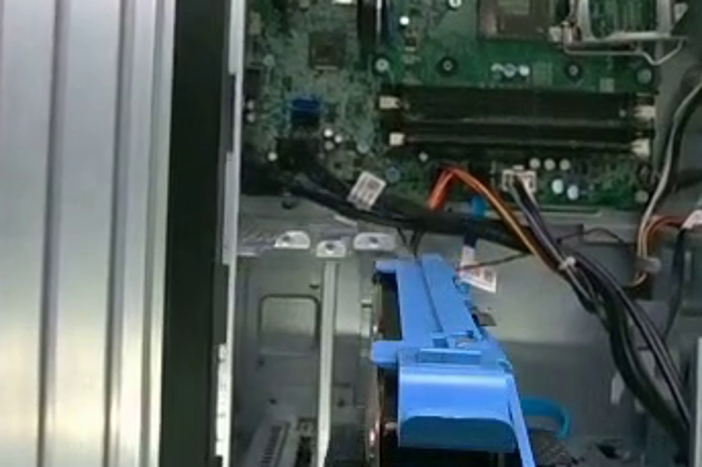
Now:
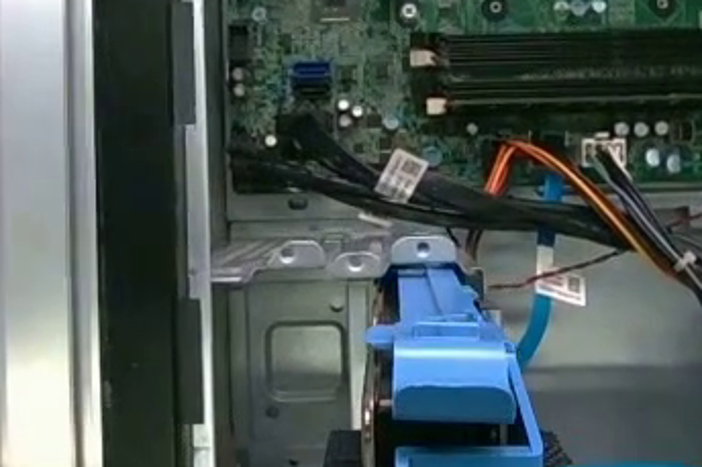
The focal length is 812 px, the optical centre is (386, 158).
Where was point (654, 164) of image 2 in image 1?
[558, 191]
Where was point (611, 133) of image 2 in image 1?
[525, 166]
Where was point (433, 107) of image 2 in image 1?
[395, 139]
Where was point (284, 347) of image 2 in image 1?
[272, 314]
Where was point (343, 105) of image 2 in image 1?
[328, 133]
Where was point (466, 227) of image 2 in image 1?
[412, 229]
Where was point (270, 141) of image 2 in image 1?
[271, 157]
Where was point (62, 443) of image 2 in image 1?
[97, 376]
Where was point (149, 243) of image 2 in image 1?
[200, 228]
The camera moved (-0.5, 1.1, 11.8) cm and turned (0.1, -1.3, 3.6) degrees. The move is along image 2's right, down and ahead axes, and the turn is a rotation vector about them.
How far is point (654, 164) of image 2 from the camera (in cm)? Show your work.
Match in image 1: (558, 191)
Lens distortion: small
Corrected for the turn = (558, 191) rotated by (-0.1, 1.3, -3.6) degrees = (579, 181)
Parallax in x = 579 - 654 = -75 px
Pixels from centre = 579 - 386 = 193 px
Depth = (focal length * move right - pixels from centre * move ahead) / parallax = (812 * (-0.5) - 193 * 11.8) / (-75) = (-406 - 2277.4) / (-75) = -2683.4 / (-75) = 35.8 cm
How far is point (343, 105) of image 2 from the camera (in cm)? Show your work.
Match in image 1: (328, 133)
Lens distortion: small
Corrected for the turn = (328, 133) rotated by (-0.1, 1.3, -3.6) degrees = (345, 138)
Parallax in y = 138 - 105 = 33 px
Pixels from centre = 138 - 158 = -20 px
Depth = (focal length * move down - pixels from centre * move ahead) / parallax = (812 * 1.1 - (-20) * 11.8) / 33 = (893.2 - (-236)) / 33 = 1129.2 / 33 = 34.2 cm
